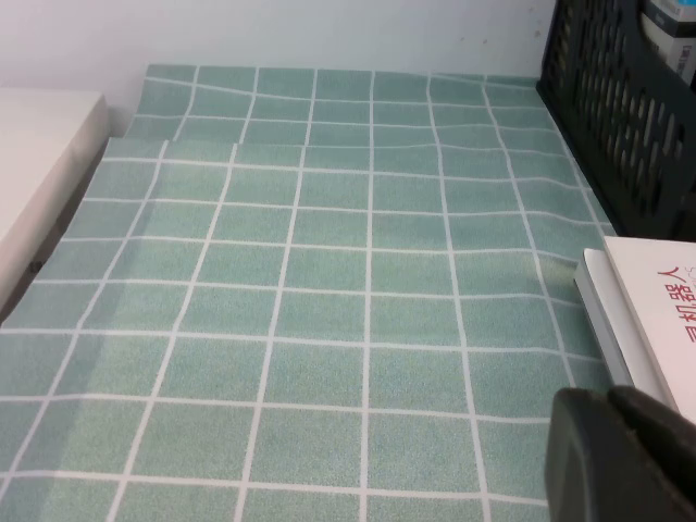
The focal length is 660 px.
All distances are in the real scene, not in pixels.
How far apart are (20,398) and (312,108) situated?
28.0cm

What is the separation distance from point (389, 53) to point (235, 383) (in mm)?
307

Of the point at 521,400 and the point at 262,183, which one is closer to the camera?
the point at 521,400

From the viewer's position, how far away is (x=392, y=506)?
0.242 metres

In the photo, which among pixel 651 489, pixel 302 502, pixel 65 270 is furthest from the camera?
pixel 65 270

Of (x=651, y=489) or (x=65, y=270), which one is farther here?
(x=65, y=270)

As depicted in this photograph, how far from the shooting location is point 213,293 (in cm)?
32.3

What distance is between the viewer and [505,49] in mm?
496

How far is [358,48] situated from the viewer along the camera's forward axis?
490 millimetres

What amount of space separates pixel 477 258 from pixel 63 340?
0.678 feet

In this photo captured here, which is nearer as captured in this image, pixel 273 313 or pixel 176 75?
pixel 273 313

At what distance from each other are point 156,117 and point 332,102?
123mm

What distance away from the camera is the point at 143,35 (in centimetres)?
47.7

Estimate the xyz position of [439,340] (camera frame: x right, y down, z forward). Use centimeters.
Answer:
(4.2, 3.4, 30.5)

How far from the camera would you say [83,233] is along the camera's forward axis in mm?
355

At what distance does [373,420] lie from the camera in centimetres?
27.0

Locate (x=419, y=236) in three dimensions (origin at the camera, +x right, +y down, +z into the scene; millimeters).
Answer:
(38, -17, 364)

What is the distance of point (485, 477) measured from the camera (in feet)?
0.825

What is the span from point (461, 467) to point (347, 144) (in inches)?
9.58

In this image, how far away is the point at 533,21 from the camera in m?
0.483

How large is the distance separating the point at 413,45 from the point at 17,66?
29.1 cm

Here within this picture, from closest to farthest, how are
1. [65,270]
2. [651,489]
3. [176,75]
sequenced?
[651,489] < [65,270] < [176,75]

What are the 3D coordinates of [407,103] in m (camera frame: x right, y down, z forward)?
(0.042, -0.118, 0.481)
